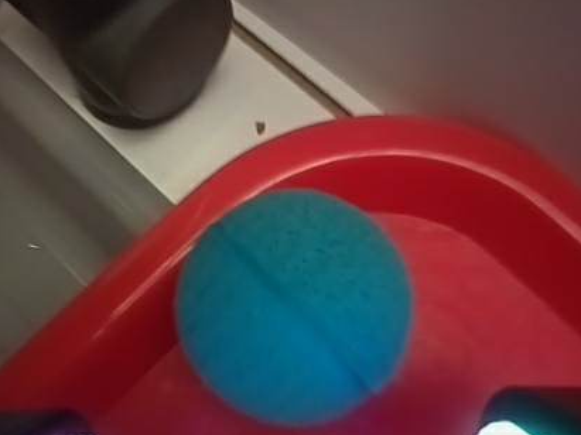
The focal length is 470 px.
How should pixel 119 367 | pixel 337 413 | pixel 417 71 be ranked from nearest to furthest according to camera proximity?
1. pixel 337 413
2. pixel 119 367
3. pixel 417 71

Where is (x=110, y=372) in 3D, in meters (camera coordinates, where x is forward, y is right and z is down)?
(0.089, -0.036, 0.031)

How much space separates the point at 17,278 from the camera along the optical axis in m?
0.157

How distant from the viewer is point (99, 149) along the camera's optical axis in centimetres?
11.6

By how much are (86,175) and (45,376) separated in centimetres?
5.1

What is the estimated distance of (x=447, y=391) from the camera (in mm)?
97

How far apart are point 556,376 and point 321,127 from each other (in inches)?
2.95

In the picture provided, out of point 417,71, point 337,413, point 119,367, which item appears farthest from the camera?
point 417,71

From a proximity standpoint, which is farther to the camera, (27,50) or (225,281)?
(27,50)

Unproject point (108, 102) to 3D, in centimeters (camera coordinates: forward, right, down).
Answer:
(10.9, -4.2, -2.7)

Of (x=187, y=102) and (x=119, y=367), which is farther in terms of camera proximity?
(x=187, y=102)

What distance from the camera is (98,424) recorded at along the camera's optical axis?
9.0 centimetres

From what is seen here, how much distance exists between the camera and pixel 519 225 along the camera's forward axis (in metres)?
0.101

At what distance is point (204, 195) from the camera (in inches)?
3.75

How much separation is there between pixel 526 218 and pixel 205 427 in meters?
0.080

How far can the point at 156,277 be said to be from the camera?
0.294 ft

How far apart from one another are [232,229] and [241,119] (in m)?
0.053

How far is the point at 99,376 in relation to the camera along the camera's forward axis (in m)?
0.088

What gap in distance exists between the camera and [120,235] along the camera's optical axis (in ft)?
0.354

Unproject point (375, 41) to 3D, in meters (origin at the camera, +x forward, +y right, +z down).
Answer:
(0.117, 0.020, -0.042)

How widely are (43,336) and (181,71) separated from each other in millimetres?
63

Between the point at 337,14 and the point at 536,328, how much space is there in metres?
0.087

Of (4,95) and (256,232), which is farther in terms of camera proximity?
(4,95)
